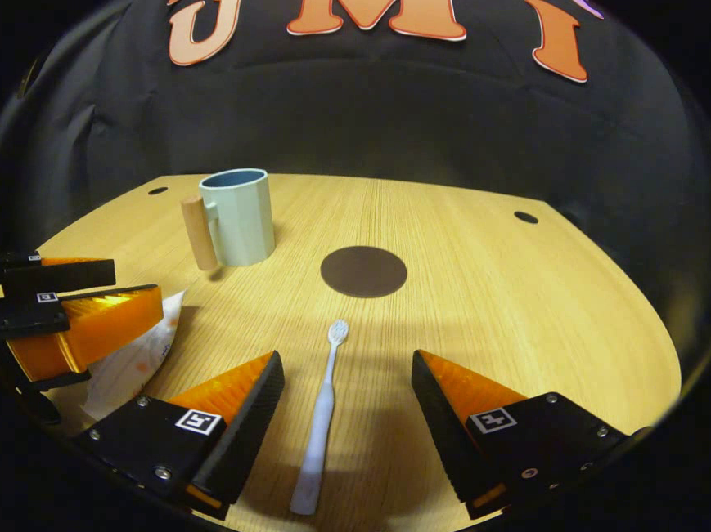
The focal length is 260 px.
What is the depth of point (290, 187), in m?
0.507
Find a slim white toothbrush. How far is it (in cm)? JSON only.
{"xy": [321, 418], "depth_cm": 12.3}
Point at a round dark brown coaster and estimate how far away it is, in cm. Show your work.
Location: (363, 270)
Edge pixels: (321, 272), (407, 272)
Size in the image = 407 − 321 = 86 px
Actual size ≈ 8.6 cm
Distance = focal length × actual size ÷ size in the image = 260 × 8.6 ÷ 86 = 26.0 cm
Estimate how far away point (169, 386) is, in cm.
13.3
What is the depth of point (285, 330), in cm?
19.3
